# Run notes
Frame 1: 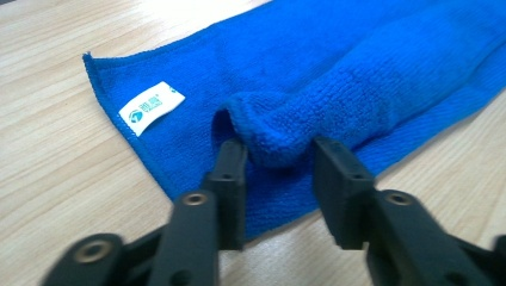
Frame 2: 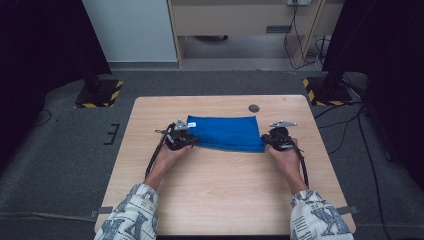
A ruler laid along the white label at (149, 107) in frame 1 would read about 0.035 m.
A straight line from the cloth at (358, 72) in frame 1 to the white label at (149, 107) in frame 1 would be 0.115 m long.
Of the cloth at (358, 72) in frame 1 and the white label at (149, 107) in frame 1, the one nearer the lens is the cloth.
